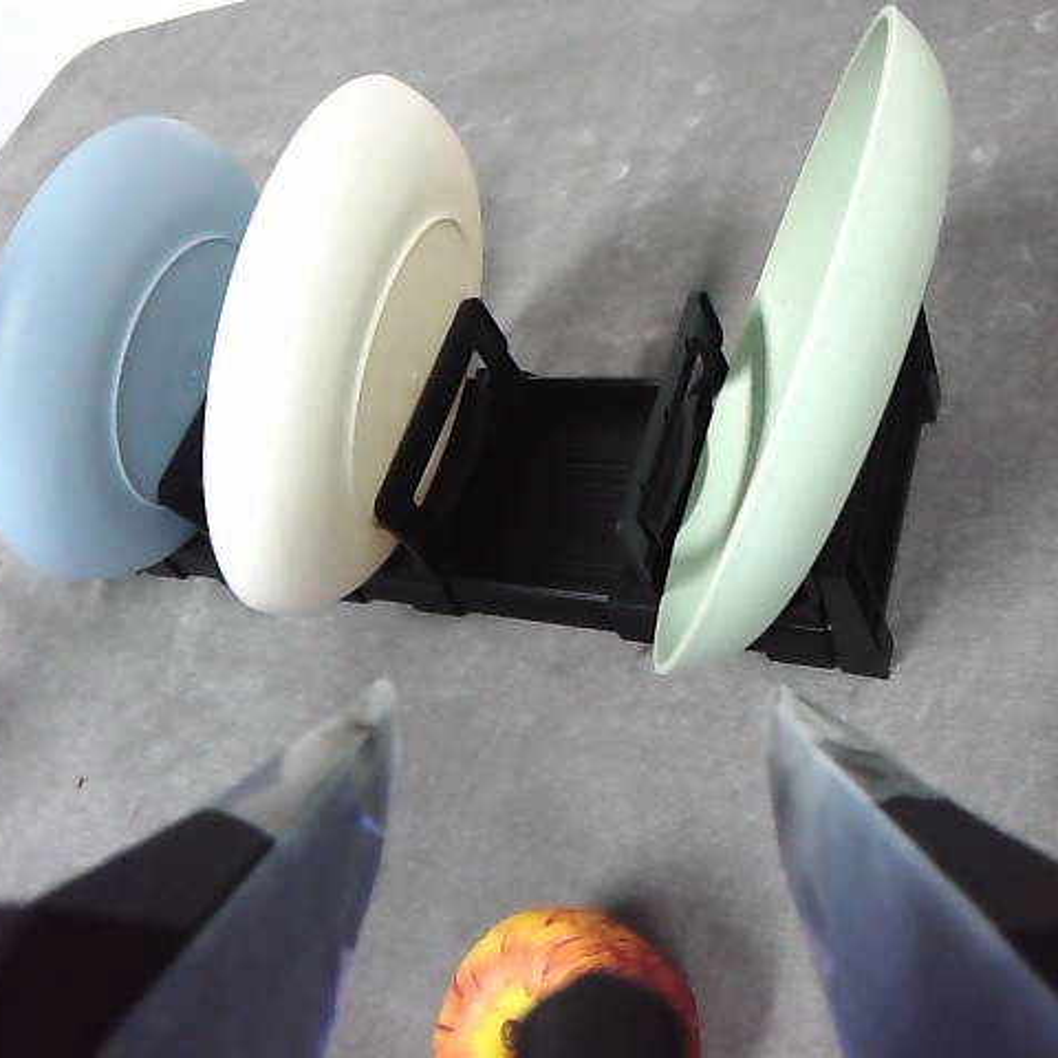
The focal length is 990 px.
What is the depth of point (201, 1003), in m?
0.078
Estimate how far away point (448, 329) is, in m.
0.397
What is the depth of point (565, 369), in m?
0.471
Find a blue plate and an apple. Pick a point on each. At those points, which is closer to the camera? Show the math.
Blue plate: at (93, 351), depth ≈ 37.6 cm
Apple: at (538, 948), depth ≈ 27.2 cm
Depths: 27.2 < 37.6
Answer: apple
